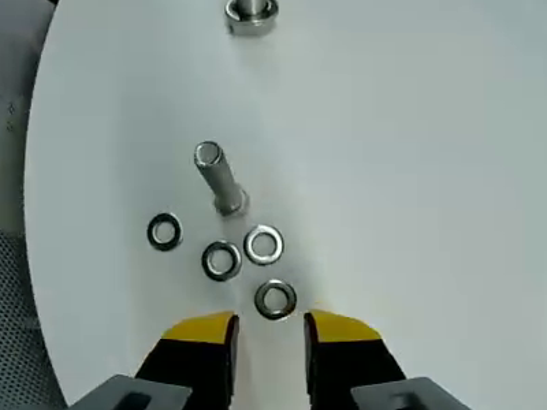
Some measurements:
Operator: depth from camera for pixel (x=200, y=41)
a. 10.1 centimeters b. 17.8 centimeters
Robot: b
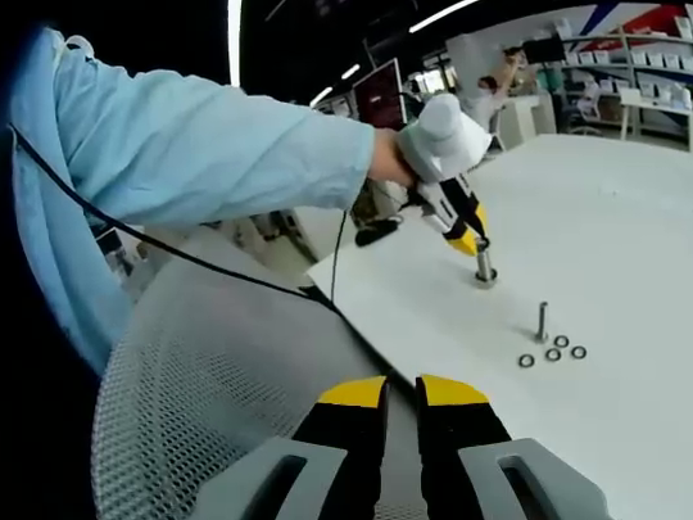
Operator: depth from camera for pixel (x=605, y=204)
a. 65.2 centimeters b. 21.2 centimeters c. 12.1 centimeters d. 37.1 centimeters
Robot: d
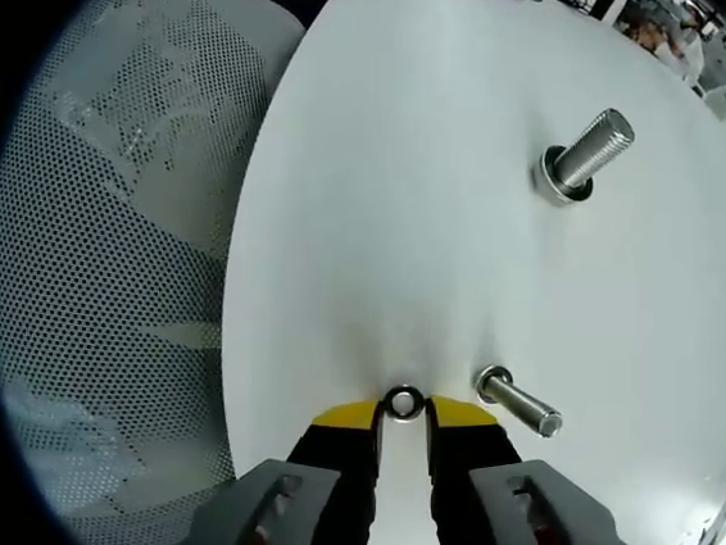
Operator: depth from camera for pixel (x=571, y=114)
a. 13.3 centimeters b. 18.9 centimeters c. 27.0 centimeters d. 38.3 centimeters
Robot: a
